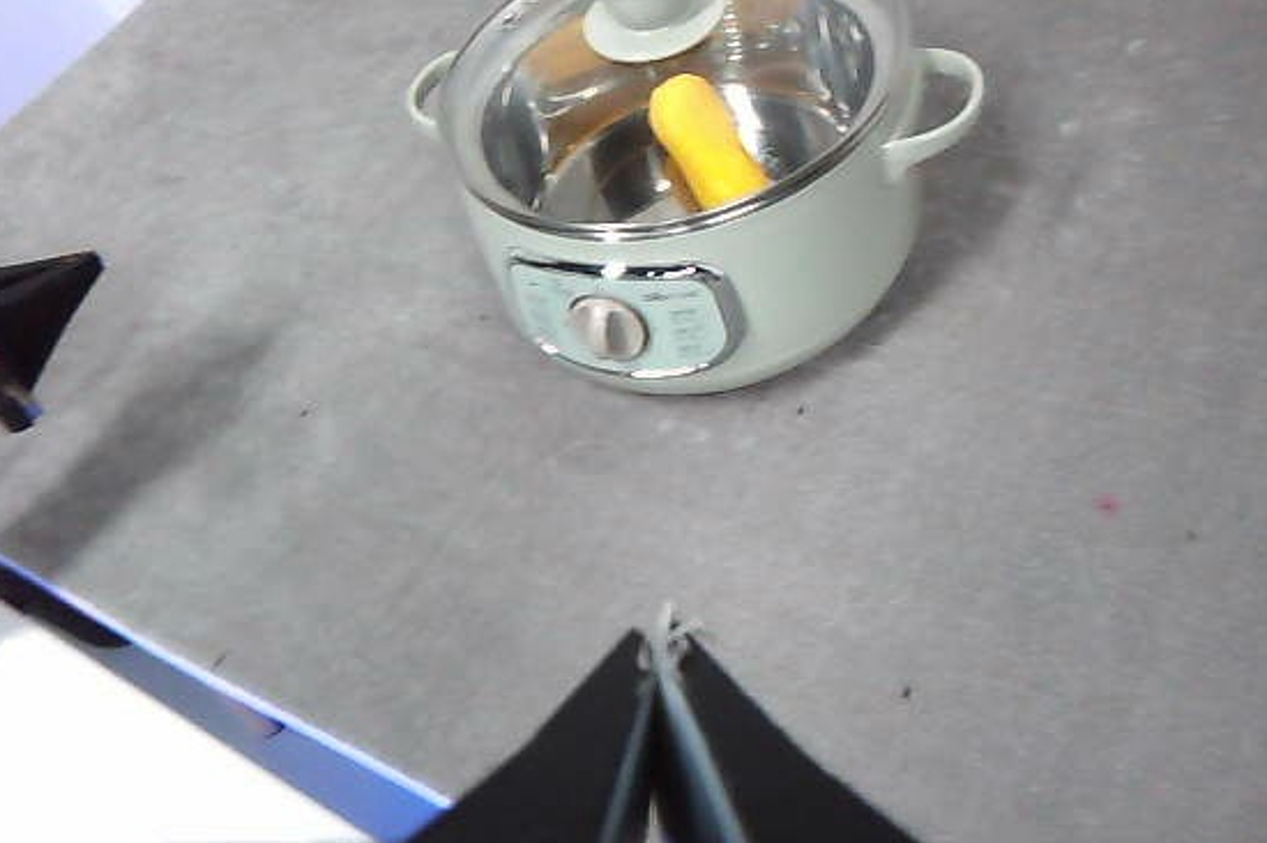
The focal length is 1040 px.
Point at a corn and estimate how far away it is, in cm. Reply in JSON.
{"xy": [708, 141], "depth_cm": 55.0}
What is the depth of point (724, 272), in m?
0.47
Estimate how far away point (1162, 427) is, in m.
0.50
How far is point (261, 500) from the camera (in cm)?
58.7
